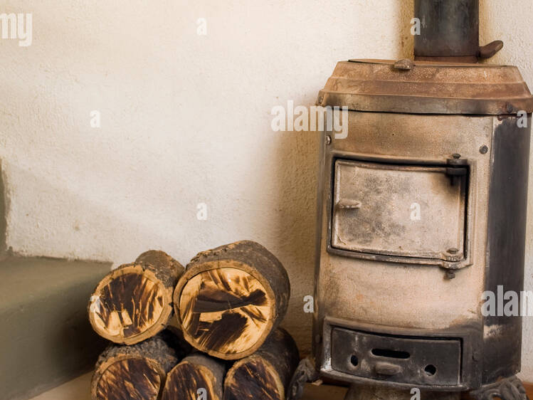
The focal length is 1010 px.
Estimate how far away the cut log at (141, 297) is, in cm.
284.6
